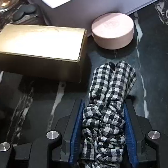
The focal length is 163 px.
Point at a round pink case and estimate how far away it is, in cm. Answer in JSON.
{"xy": [113, 33], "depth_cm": 17.6}
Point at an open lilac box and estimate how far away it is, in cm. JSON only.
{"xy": [106, 4], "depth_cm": 19.8}
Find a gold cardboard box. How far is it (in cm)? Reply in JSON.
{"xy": [37, 46], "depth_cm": 14.6}
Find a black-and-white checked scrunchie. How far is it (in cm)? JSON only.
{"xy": [109, 91], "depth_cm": 11.6}
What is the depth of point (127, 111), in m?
0.102
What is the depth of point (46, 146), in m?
0.068
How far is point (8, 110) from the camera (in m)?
0.153
